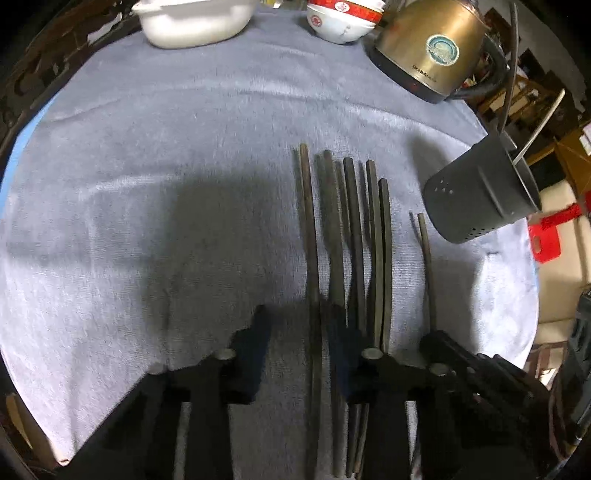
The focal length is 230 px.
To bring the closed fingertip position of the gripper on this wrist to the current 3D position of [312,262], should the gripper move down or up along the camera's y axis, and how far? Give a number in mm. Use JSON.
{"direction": "up", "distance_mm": 29}

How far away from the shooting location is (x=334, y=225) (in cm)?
15.1

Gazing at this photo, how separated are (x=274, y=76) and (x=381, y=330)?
25.3cm

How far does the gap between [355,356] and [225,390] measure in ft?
0.169

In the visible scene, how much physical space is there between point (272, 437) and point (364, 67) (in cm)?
42.8

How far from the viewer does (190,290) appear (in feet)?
0.399

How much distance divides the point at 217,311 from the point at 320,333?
0.064m

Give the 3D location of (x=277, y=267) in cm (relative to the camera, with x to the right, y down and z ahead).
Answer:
(-1.1, 0.8, 13.8)

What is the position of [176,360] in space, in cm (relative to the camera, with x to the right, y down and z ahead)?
(-7.0, 6.3, 10.9)

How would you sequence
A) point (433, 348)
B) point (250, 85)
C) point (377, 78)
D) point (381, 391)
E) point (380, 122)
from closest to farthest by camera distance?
point (381, 391), point (433, 348), point (250, 85), point (380, 122), point (377, 78)

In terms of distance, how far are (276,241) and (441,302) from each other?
149 millimetres

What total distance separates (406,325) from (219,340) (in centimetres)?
13.1

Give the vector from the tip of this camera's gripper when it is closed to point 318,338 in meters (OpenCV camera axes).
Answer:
(0.015, 0.018, 0.003)

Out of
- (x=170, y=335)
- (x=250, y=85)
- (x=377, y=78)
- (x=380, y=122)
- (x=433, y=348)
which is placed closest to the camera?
(x=170, y=335)

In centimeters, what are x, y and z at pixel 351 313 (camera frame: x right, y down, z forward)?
(3.6, 3.9, 14.1)

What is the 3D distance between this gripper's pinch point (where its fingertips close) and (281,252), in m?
0.038

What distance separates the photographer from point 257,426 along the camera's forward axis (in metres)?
0.110

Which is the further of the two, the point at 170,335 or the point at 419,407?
the point at 170,335

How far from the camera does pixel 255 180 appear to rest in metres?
0.149

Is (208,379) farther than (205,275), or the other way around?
(205,275)

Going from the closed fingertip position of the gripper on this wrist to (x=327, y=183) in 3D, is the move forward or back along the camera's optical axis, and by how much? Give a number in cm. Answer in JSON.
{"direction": "forward", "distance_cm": 2.9}

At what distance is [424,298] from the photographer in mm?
160

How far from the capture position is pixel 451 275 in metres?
0.174

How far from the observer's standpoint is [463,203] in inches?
5.69

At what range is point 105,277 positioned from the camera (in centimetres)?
10.7

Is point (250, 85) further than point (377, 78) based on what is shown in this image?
No

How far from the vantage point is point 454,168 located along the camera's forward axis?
0.490 ft
